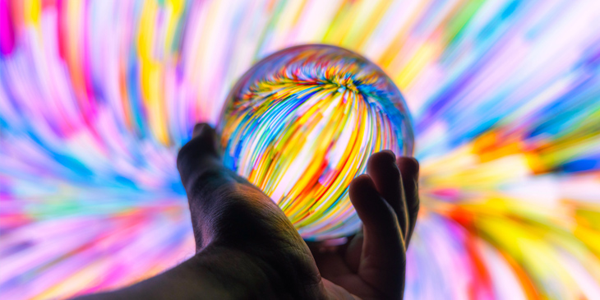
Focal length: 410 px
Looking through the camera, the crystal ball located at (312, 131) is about 6.6 in away.
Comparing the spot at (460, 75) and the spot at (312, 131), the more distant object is the spot at (460, 75).
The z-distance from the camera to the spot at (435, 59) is 8.7 in.
